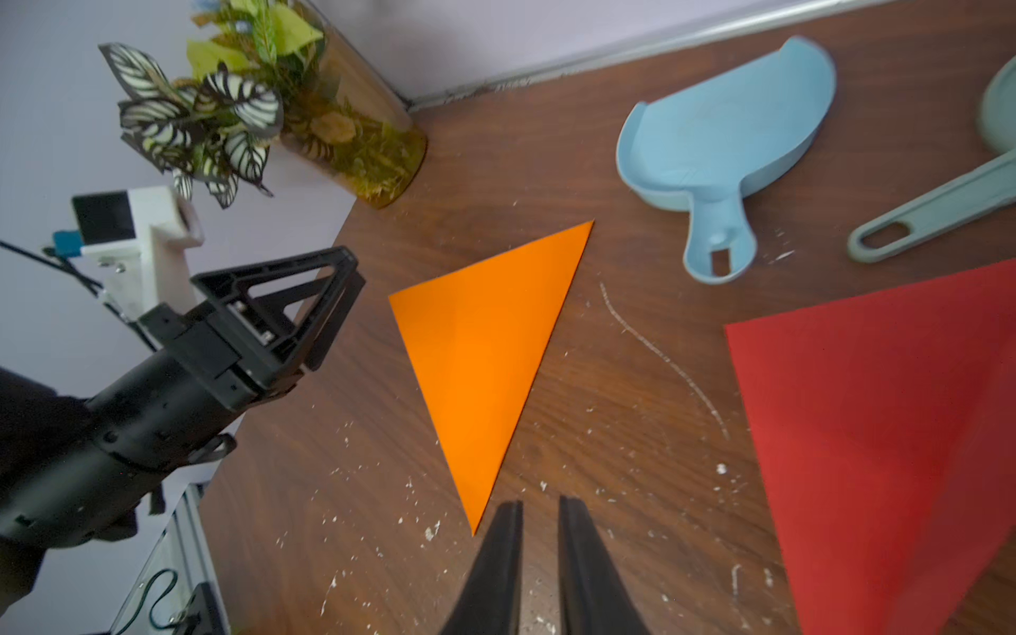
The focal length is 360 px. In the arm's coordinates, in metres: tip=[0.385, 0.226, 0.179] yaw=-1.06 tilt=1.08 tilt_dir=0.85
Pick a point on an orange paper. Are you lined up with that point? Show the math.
Orange paper: pixel (478, 318)
Going straight down, the gripper lands at: (668, 532)
Offset right in the picture ~ -0.154 m
Offset up in the picture ~ 0.180 m
Picture right, in the arm's axes = (cos(yaw), sin(yaw)) = (cos(-1.06), sin(-1.06)) = (0.489, -0.872)
Picture up, in the arm's axes = (-sin(yaw), cos(yaw)) = (0.872, 0.489)
Move = offset right * picture right + offset up * picture up = -0.154 * (0.489, -0.872) + 0.180 * (0.872, 0.489) = (0.082, 0.222) m
Goal = tip + move = (0.385, 0.226) + (0.082, 0.222) = (0.467, 0.448) m
Length of the move = sqrt(0.082**2 + 0.222**2) = 0.237 m
Lined up (within 0.02 m)? 0.237 >= 0.02, so no
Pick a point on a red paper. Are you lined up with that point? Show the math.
Red paper: pixel (876, 380)
Going straight down, the gripper lands at: (668, 532)
Offset right in the picture ~ 0.119 m
Offset up in the picture ~ 0.064 m
Picture right, in the arm's axes = (cos(yaw), sin(yaw)) = (cos(-1.06), sin(-1.06)) = (0.489, -0.872)
Picture up, in the arm's axes = (-sin(yaw), cos(yaw)) = (0.872, 0.489)
Move = offset right * picture right + offset up * picture up = 0.119 * (0.489, -0.872) + 0.064 * (0.872, 0.489) = (0.114, -0.072) m
Goal = tip + move = (0.385, 0.226) + (0.114, -0.072) = (0.499, 0.154) m
Length of the move = sqrt(0.114**2 + (-0.072)**2) = 0.135 m
Lined up (within 0.02 m)? 0.135 >= 0.02, so no
